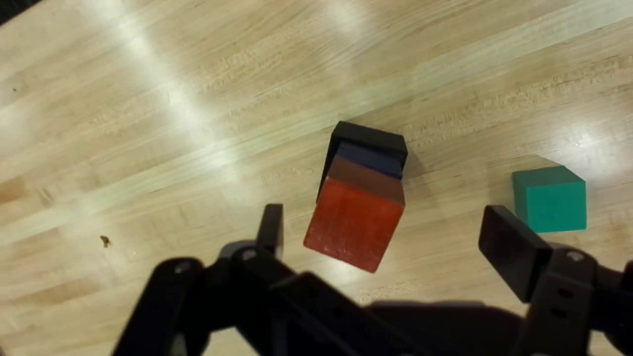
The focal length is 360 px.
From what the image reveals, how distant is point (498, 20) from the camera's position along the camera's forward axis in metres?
0.316

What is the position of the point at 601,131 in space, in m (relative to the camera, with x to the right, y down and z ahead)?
(0.256, -0.042, 0.328)

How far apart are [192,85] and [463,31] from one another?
10.79 inches

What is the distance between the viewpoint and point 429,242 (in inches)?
15.35

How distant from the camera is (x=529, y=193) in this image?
0.311 m

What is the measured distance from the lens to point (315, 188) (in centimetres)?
39.6

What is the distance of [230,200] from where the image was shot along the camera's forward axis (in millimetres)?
422

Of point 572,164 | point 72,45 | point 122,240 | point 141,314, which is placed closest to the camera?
point 141,314

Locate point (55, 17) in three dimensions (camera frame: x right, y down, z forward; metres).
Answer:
(-0.286, -0.176, 0.398)

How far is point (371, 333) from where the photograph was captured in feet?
0.242

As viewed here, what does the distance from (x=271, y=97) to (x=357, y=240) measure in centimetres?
21.0

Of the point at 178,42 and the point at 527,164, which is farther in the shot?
the point at 178,42

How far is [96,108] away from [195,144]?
0.419 feet

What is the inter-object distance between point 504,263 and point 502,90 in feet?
0.792

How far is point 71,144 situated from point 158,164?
117 millimetres

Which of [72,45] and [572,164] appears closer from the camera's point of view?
[572,164]

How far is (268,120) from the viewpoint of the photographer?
38.4cm

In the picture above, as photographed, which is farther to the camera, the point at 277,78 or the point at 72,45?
the point at 72,45

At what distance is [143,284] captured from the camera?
489 millimetres

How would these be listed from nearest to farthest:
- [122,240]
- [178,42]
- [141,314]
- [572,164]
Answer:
[141,314]
[572,164]
[178,42]
[122,240]

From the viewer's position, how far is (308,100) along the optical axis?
0.369 meters

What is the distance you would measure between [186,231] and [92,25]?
0.826 feet

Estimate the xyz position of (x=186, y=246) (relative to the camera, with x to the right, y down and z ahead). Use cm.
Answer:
(-16.4, 8.6, 45.6)
